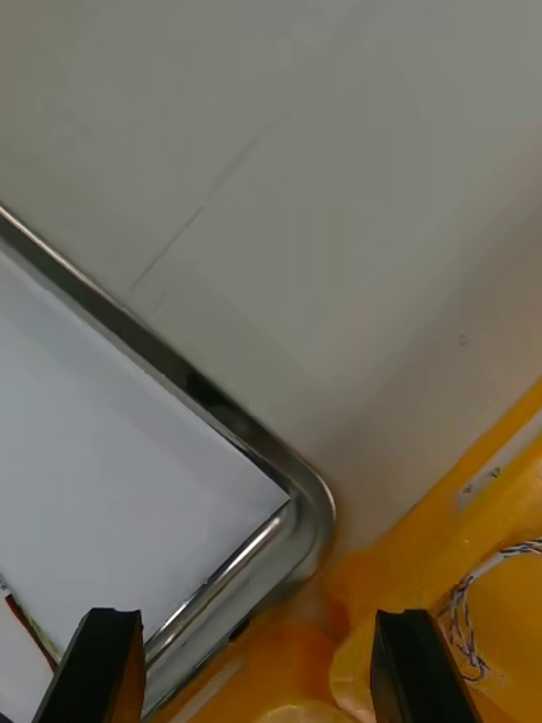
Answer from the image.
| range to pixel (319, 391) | 263 mm |
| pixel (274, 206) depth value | 246 mm |
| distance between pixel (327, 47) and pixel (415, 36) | 40 mm |
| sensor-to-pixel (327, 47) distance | 235 mm |
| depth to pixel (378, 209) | 248 mm |
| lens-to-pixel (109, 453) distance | 260 mm |
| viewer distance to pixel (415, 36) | 236 mm |
